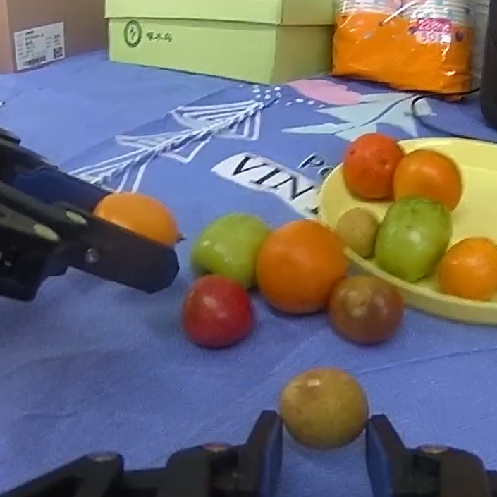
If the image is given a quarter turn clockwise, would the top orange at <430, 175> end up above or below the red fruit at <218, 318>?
below
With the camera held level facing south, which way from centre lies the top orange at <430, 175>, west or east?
west
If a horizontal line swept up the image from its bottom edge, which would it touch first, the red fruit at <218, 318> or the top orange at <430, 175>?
the red fruit
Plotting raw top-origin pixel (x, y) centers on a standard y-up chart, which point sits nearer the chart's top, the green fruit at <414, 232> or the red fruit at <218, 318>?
the red fruit
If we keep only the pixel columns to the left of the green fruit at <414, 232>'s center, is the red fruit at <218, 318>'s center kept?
yes
